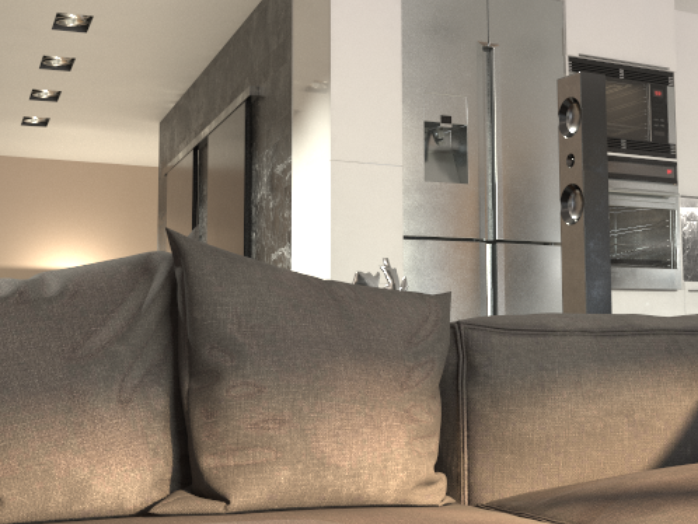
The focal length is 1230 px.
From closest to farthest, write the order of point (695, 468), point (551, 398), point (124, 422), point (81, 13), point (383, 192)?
1. point (124, 422)
2. point (695, 468)
3. point (551, 398)
4. point (383, 192)
5. point (81, 13)

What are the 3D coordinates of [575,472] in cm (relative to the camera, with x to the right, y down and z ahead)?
(37, 35, 203)

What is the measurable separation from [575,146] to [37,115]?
24.2ft

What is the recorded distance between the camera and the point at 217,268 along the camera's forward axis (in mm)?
1739

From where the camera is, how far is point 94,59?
7859mm

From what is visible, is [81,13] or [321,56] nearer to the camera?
[321,56]

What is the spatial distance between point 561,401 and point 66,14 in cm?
546

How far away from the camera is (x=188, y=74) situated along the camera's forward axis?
26.9 feet

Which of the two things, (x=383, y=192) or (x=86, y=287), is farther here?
(x=383, y=192)

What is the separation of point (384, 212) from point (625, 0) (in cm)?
176

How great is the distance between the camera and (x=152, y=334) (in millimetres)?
1751

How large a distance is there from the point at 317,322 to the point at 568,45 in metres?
4.33

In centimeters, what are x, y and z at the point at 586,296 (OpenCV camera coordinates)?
(52, 8, 272)

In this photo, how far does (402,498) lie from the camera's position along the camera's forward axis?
1.74 meters

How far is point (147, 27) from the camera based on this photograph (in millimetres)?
7096

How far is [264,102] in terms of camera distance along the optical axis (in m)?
6.39

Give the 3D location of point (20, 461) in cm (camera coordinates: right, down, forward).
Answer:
(-39, 24, 162)

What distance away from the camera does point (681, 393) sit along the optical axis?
208 cm

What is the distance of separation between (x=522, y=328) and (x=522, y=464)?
0.23 meters

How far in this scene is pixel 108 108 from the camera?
9302 millimetres

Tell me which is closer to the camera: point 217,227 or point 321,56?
point 321,56

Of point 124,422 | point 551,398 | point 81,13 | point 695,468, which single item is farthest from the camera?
point 81,13

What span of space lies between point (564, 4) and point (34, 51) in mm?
3377
